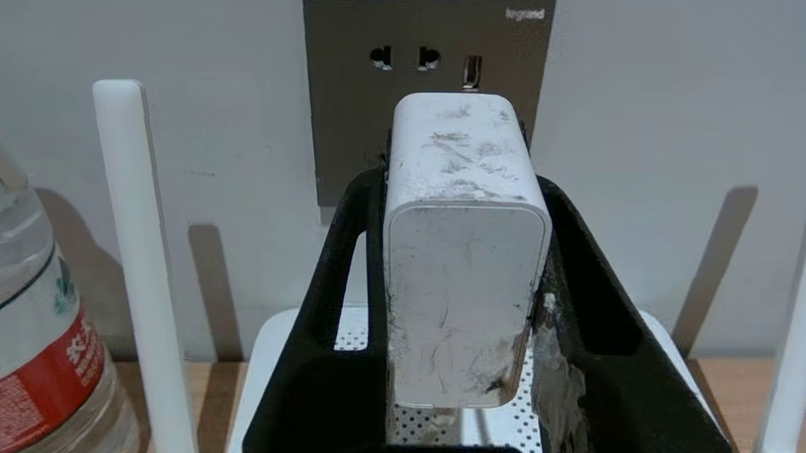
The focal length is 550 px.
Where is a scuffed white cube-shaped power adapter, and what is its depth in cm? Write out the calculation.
Location: (467, 253)
Opposite edges: (383, 251), (548, 251)
Size in pixels = 548 − 383 = 165 px
Physical size ≈ 3.0 cm
Distance from the camera = focal length × physical size ÷ size in pixels = 550 × 3.0 ÷ 165 = 10.0 cm
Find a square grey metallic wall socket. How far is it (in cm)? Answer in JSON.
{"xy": [425, 44], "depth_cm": 18.9}
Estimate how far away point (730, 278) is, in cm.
26.9
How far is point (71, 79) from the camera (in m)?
0.203
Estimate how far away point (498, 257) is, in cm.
9.9
